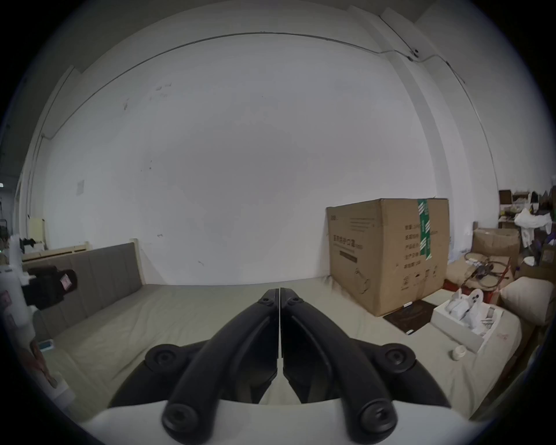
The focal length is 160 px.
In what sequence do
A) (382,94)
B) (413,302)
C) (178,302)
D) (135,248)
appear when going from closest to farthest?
(413,302) → (178,302) → (135,248) → (382,94)

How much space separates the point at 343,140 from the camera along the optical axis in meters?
1.146

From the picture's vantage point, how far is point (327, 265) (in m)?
1.159

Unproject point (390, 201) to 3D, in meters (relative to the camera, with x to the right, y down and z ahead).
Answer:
(0.434, -0.081, 0.536)

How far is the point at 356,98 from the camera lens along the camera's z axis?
1143mm

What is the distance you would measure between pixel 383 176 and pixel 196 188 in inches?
58.64

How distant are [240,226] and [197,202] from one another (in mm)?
359

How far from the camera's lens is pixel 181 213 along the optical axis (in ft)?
3.501

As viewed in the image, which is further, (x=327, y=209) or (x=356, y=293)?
(x=327, y=209)

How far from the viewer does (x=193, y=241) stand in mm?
1079

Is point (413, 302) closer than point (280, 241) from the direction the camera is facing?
Yes

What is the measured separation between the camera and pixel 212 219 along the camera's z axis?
3.569 feet

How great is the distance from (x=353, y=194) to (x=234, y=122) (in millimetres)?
1061

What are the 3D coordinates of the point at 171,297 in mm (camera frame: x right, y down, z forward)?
(-682, 479, 842)

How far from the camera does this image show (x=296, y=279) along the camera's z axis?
3.745ft

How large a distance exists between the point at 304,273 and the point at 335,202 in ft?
1.859

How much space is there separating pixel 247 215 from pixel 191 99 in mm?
1170

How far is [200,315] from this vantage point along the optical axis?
670mm

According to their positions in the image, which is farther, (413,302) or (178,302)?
(178,302)

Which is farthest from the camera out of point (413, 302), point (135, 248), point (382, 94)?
point (382, 94)

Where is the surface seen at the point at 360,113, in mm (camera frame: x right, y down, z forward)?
(741, -985, 1148)

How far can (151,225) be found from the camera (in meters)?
1.045

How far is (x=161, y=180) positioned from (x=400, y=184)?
2019 mm
